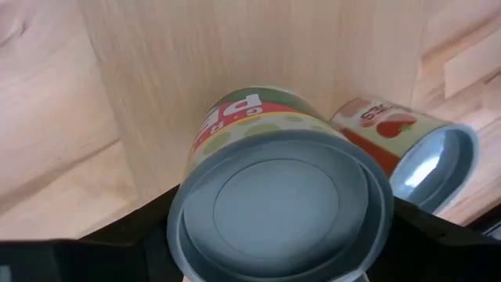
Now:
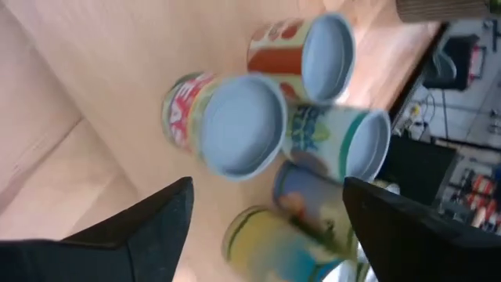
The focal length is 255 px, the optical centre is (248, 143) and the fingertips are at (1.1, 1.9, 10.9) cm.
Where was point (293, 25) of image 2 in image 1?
[399, 121]
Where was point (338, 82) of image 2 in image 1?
[431, 199]
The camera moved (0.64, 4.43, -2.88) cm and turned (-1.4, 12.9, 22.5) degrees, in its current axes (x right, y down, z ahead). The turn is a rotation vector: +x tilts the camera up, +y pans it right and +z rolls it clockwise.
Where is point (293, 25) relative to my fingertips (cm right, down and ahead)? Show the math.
Match in image 1: (399, 121)
Lens distortion: small
Corrected for the turn = (399, 121) rotated by (1.4, -12.9, -22.5) degrees = (313, 76)
Parallax in y = 76 - 25 = 51 px
Pixels from centre = 76 - 143 = -67 px
Depth = (focal length * move down - pixels from centre * move ahead) / parallax = (255 * 4.43 - (-67) * (-2.88)) / 51 = (1129.65 - 192.96) / 51 = 936.69 / 51 = 18.4 cm
Right of the camera = (x - centre x) * depth / focal length = (293 - 248) * 18.4 / 255 = 3.2 cm
Down from the camera = (y - centre y) * depth / focal length = (25 - 143) * 18.4 / 255 = -8.5 cm
Offset = (right, down, depth) - fingertips = (3.2, -8.5, 18.4) - (1.1, 1.9, 10.9) = (2.1, -10.4, 7.5) cm
Would the fingertips close on that exact spot? no
